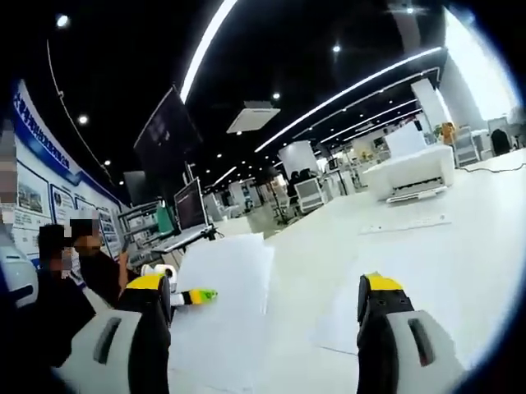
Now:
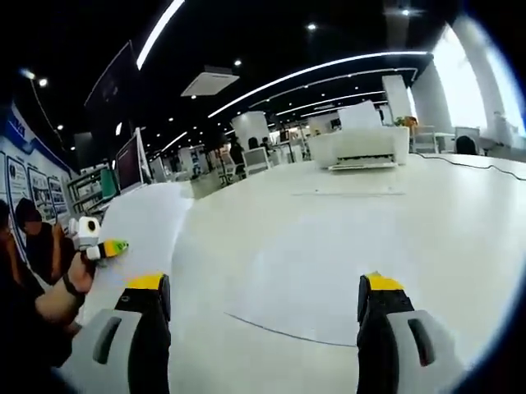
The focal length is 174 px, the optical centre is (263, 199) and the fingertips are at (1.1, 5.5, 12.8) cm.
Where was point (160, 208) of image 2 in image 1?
[244, 257]
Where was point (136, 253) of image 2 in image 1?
[223, 300]
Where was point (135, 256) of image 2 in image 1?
[221, 303]
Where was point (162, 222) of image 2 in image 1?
[251, 272]
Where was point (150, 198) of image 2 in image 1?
[234, 249]
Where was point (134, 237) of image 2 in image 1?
[220, 285]
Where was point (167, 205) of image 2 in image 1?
[251, 254]
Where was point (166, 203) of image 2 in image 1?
[250, 253]
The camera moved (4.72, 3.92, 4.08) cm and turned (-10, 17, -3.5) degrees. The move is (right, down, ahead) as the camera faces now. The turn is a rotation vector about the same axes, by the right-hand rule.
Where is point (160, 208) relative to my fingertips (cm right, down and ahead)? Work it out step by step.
Same point in image 1: (244, 257)
Lens distortion: too large to triangulate
Depth ≈ 25.8 cm
Right of the camera ≈ -17.5 cm
Down from the camera ≈ 1.5 cm
Offset = (right, down, depth) - fingertips = (-17.5, 1.5, 25.8) - (1.1, 5.5, 12.8) = (-18.6, -4.0, 13.0) cm
Would closing now pinch that exact spot? no
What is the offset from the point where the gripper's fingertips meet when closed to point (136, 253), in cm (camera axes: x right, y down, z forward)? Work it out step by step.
Same point in image 1: (223, 300)
Lens distortion: too large to triangulate
Depth ≈ 20.4 cm
Right of the camera ≈ -19.4 cm
Down from the camera ≈ 8.3 cm
Offset = (right, down, depth) - fingertips = (-19.4, 8.3, 20.4) - (1.1, 5.5, 12.8) = (-20.5, 2.8, 7.6) cm
Would closing now pinch that exact spot? no
